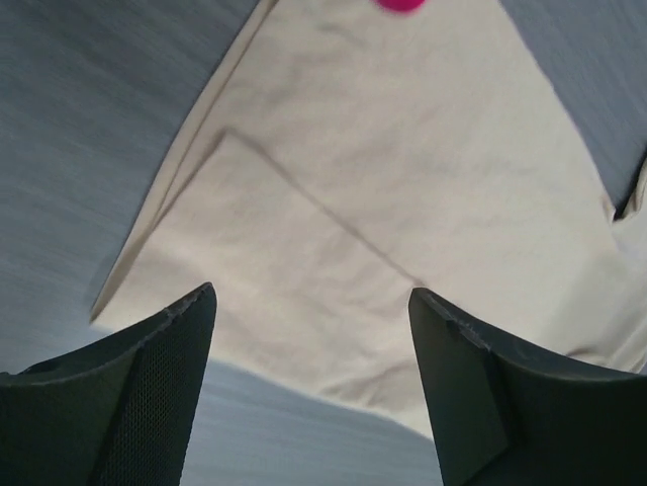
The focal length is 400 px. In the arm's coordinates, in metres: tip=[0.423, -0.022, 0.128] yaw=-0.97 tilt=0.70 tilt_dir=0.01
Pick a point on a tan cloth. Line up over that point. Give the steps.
Tan cloth: pixel (380, 154)
Where the gripper would land: (239, 223)
Error right in the image ≈ 0.099 m
Error up in the image ≈ 0.039 m
Image right, in the arm's axes = (cos(yaw), sin(yaw)) = (cos(-0.97), sin(-0.97)) = (0.565, -0.825)
Image up, in the arm's axes = (-sin(yaw), cos(yaw)) = (0.825, 0.565)
Move = error right × image right + error up × image up = 0.099 × (0.565, -0.825) + 0.039 × (0.825, 0.565) = (0.088, -0.060) m
Target = tip + move = (0.423, -0.022) + (0.088, -0.060) = (0.511, -0.082) m
Length of the move = √(0.088² + (-0.060)²) = 0.107 m
Already lined up (within 0.02 m)? 0.107 ≥ 0.02, so no
